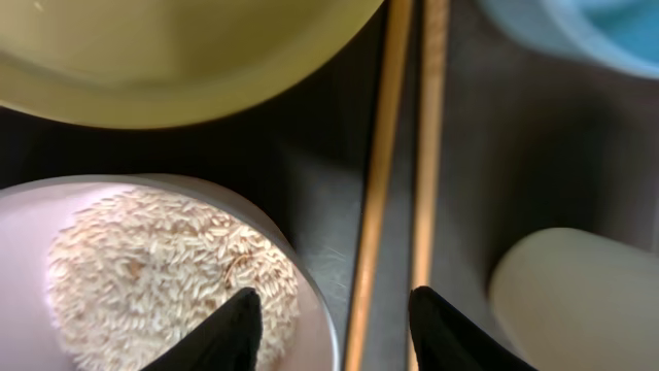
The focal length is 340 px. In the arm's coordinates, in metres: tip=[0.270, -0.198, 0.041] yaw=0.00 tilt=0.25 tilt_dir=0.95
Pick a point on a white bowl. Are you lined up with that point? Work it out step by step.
White bowl: pixel (310, 300)
Spot straight below the gripper: (313, 238)
Error right in the image ~ -0.003 m
Error up in the image ~ -0.021 m
Image right, in the arm's axes = (cos(yaw), sin(yaw)) = (cos(0.00), sin(0.00)) = (1.000, 0.000)
Image up, in the arm's axes = (-sin(yaw), cos(yaw)) = (0.000, 1.000)
Move = error right * image right + error up * image up = -0.003 * (1.000, 0.000) + (-0.021) * (0.000, 1.000) = (-0.003, -0.021) m
Goal = tip + move = (0.270, -0.198) + (-0.003, -0.021) = (0.267, -0.219) m
Length of the move = sqrt((-0.003)**2 + (-0.021)**2) = 0.021 m
Lined up (within 0.02 m)? 0.021 >= 0.02, so no
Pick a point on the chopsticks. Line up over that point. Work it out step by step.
Chopsticks: pixel (383, 149)
Spot straight below the gripper: (313, 238)
Error right in the image ~ 0.026 m
Error up in the image ~ 0.037 m
Image right, in the arm's axes = (cos(yaw), sin(yaw)) = (cos(0.00), sin(0.00)) = (1.000, 0.000)
Image up, in the arm's axes = (-sin(yaw), cos(yaw)) = (0.000, 1.000)
Move = error right * image right + error up * image up = 0.026 * (1.000, 0.000) + 0.037 * (0.000, 1.000) = (0.026, 0.037) m
Goal = tip + move = (0.270, -0.198) + (0.026, 0.037) = (0.296, -0.161) m
Length of the move = sqrt(0.026**2 + 0.037**2) = 0.045 m
Lined up to begin with (within 0.02 m)? 0.045 >= 0.02, so no
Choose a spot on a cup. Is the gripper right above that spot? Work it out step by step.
Cup: pixel (577, 300)
Spot straight below the gripper: (313, 238)
Error right in the image ~ 0.085 m
Error up in the image ~ -0.008 m
Image right, in the arm's axes = (cos(yaw), sin(yaw)) = (cos(0.00), sin(0.00)) = (1.000, 0.000)
Image up, in the arm's axes = (-sin(yaw), cos(yaw)) = (0.000, 1.000)
Move = error right * image right + error up * image up = 0.085 * (1.000, 0.000) + (-0.008) * (0.000, 1.000) = (0.085, -0.008) m
Goal = tip + move = (0.270, -0.198) + (0.085, -0.008) = (0.355, -0.206) m
Length of the move = sqrt(0.085**2 + (-0.008)**2) = 0.085 m
Lined up (within 0.02 m)? 0.085 >= 0.02, so no
